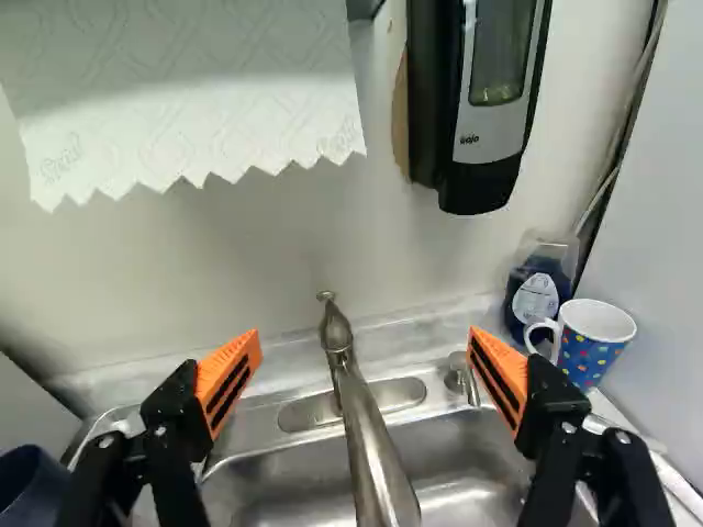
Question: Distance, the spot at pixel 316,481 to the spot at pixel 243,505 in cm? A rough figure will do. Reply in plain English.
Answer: As the crow flies, the spot at pixel 316,481 to the spot at pixel 243,505 is 12 cm.

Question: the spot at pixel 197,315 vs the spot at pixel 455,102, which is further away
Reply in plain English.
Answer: Of the spot at pixel 197,315 and the spot at pixel 455,102, the more remote from the camera is the spot at pixel 197,315.

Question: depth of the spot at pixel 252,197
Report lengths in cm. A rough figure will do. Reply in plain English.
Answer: The depth of the spot at pixel 252,197 is 37 cm.

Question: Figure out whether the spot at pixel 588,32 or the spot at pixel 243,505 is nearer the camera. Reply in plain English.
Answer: Of the spot at pixel 588,32 and the spot at pixel 243,505, the one nearer the lens is the spot at pixel 588,32.

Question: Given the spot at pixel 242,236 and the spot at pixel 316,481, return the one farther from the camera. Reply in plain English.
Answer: Between the spot at pixel 242,236 and the spot at pixel 316,481, the one lying at greater depth is the spot at pixel 316,481.

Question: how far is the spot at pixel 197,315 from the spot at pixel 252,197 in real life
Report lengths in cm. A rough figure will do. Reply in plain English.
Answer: The 3D distance between the spot at pixel 252,197 and the spot at pixel 197,315 comes to 24 cm.

